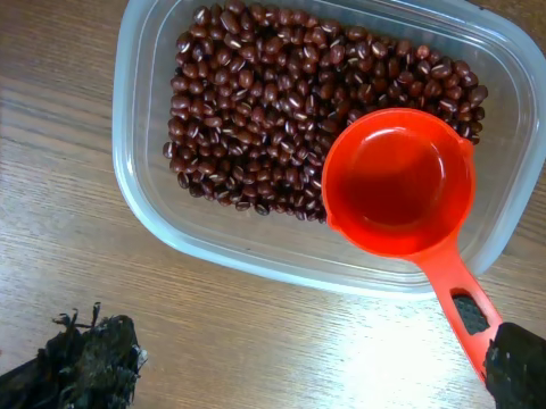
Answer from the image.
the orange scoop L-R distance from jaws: Right: 3.3 cm
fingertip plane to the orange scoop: 7.7 cm
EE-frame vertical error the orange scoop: Up: 2.0 cm
